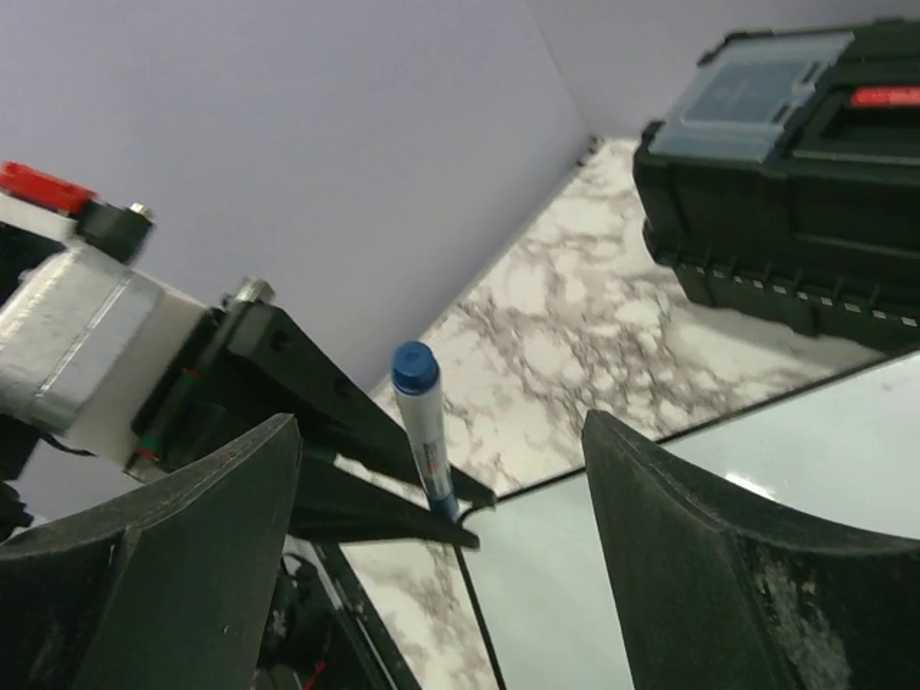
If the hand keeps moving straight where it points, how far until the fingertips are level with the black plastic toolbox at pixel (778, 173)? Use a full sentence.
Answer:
The approach-axis offset between the TCP and the black plastic toolbox is 10.8 inches.
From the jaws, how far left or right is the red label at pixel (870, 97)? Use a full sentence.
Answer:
Seen from the wrist camera, the red label at pixel (870, 97) is offset from the fingertips by 11.8 inches right.
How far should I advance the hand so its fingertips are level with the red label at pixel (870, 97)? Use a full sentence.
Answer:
The approach-axis offset between the TCP and the red label at pixel (870, 97) is 12.2 inches.
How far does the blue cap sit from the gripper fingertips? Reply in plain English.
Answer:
Straight-line range from the fingertips to the blue cap: 1.5 inches.
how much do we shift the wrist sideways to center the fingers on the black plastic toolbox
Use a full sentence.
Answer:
Relative to the jaws, the side-to-side position of the black plastic toolbox is 9.3 inches right.
